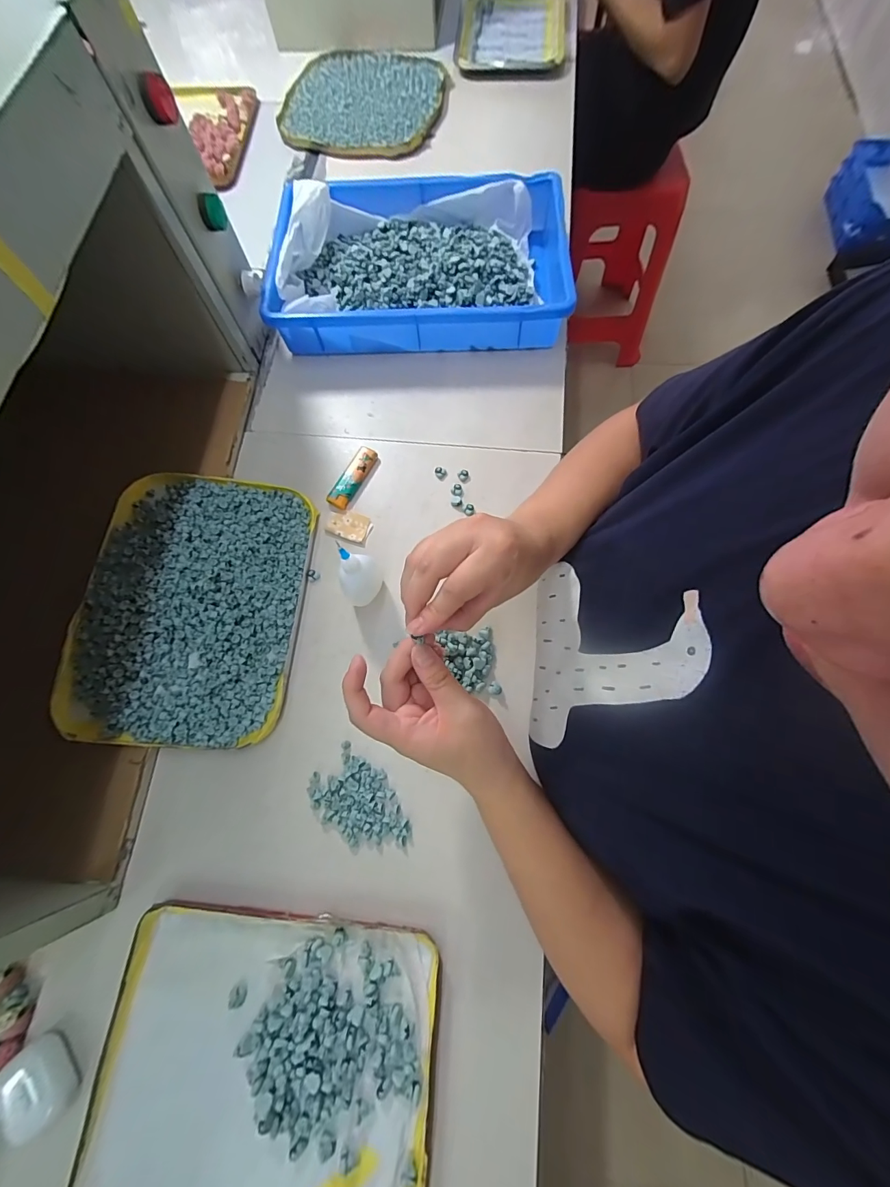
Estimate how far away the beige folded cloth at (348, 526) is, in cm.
44.9
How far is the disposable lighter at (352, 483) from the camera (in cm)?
46.4
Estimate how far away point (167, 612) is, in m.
0.392
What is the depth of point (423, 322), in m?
0.492
